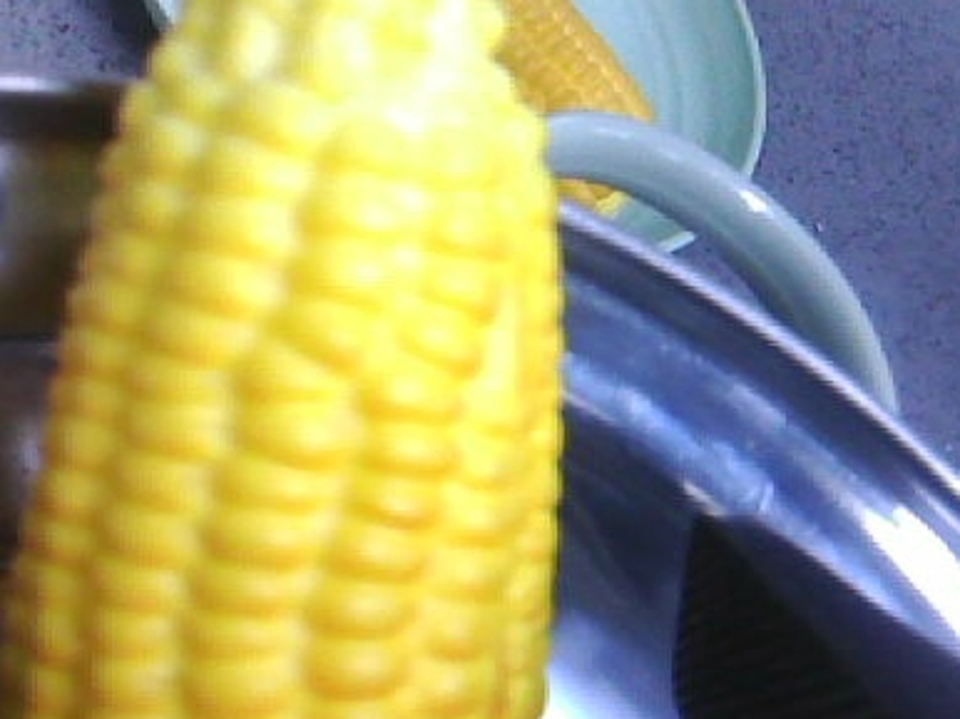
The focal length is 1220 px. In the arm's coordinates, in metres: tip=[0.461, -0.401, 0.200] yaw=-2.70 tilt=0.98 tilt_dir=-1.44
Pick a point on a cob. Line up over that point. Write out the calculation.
Cob: pixel (274, 638)
Going straight down, the gripper lands at: (331, 596)
Error right in the picture: about -0.017 m
Error up in the picture: about -0.012 m
Picture right, in the arm's axes = (cos(yaw), sin(yaw)) = (cos(-2.70), sin(-2.70)) = (-0.904, -0.427)
Picture up, in the arm's axes = (-sin(yaw), cos(yaw)) = (0.427, -0.904)
Move = error right * picture right + error up * picture up = -0.017 * (-0.904, -0.427) + (-0.012) * (0.427, -0.904) = (0.010, 0.018) m
Target = tip + move = (0.461, -0.401) + (0.010, 0.018) = (0.471, -0.383) m
Length of the move = sqrt(0.010^2 + 0.018^2) = 0.021 m
Already lined up (within 0.02 m)? 0.021 >= 0.02, so no
